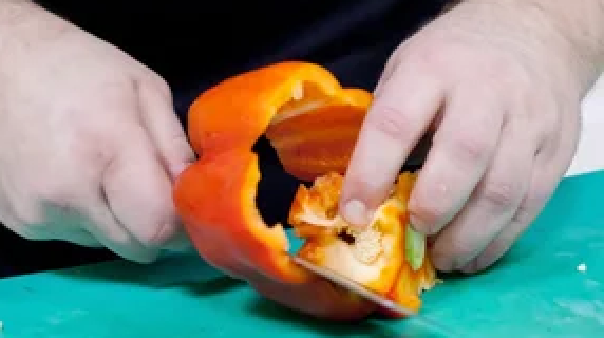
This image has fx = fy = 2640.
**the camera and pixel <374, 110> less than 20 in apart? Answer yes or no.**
no

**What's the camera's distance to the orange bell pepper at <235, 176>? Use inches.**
about 38.2 in

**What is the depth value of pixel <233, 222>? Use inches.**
about 38.1 in

